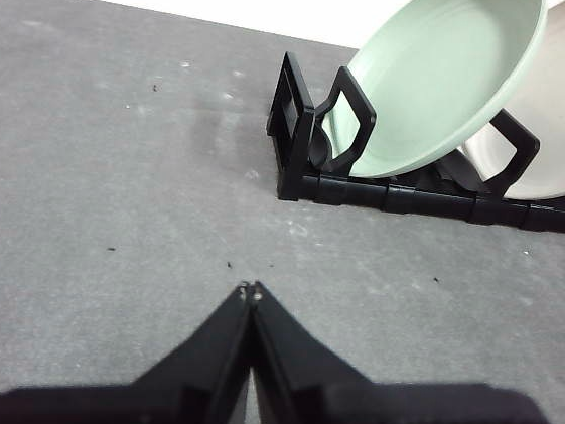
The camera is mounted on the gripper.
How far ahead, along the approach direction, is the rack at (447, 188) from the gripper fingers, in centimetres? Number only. 25
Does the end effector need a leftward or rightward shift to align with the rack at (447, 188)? right
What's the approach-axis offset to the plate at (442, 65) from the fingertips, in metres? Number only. 0.27
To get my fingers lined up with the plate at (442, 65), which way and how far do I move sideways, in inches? 6 right
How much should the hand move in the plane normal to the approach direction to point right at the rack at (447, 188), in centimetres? 17 right and 5 down
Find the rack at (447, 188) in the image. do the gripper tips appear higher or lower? lower
